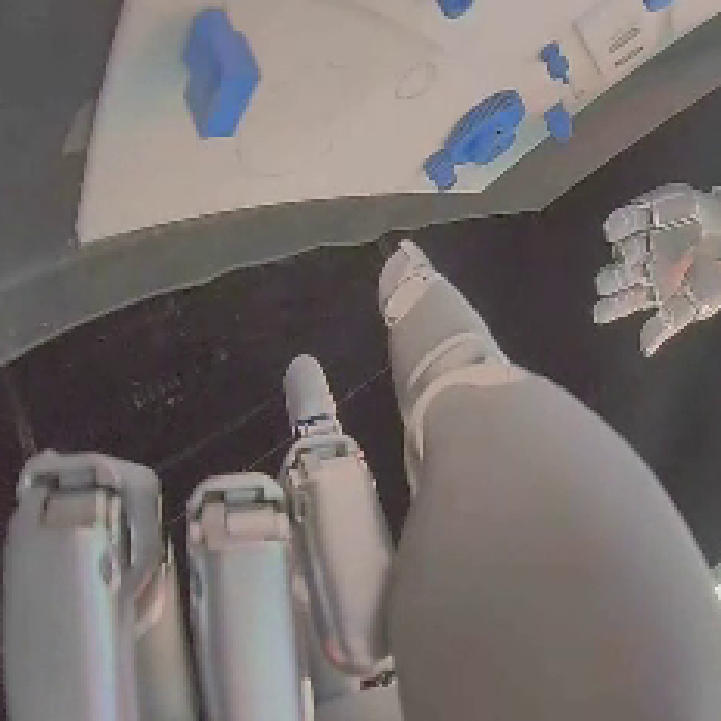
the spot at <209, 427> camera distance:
756 mm
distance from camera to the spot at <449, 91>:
224 mm
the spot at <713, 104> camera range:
644 mm
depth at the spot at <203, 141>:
158 mm
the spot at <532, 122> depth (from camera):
333 mm
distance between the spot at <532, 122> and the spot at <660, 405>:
960 mm
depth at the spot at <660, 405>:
962 mm
